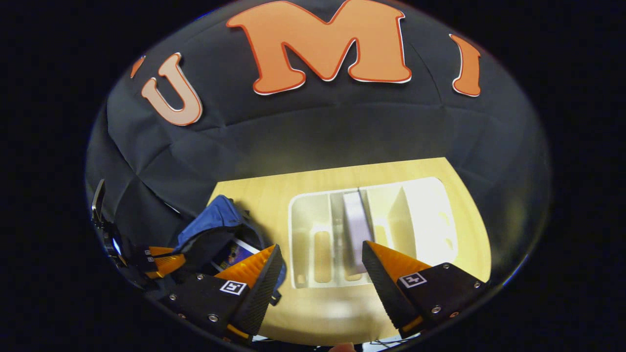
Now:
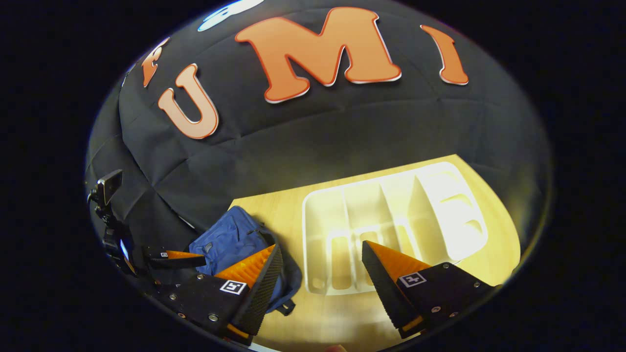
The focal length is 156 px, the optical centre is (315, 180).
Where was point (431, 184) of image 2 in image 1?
[415, 198]
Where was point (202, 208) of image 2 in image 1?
[187, 194]
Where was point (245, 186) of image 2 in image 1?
[230, 170]
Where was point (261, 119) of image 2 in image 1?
[248, 110]
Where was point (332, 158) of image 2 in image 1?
[320, 151]
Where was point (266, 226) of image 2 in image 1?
[250, 214]
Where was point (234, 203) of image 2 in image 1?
[218, 188]
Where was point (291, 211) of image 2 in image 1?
[276, 201]
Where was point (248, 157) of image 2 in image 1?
[233, 145]
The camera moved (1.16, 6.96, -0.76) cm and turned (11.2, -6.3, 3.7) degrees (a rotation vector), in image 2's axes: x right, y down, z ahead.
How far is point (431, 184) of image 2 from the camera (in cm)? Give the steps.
Match in image 1: (415, 198)
Lens distortion: too large to triangulate
Depth by eye ≈ 24.7 cm
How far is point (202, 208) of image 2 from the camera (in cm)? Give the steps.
Match in image 1: (187, 194)
Lens distortion: too large to triangulate
Depth by eye ≈ 57.6 cm
